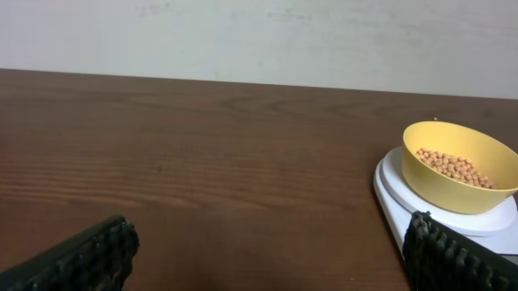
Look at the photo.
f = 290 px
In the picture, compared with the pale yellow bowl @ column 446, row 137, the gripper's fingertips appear lower.
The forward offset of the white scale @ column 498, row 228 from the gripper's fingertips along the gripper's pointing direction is 13.5 centimetres.
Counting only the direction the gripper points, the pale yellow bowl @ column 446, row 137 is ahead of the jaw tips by 24.0 centimetres.
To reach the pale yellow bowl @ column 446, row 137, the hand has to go right.
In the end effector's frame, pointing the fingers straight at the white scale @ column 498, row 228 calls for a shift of 21.7 centimetres right and 13.2 centimetres down.
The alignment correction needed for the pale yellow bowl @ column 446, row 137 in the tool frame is 21.3 centimetres right and 8.7 centimetres down.
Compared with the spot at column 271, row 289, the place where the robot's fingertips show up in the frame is higher.
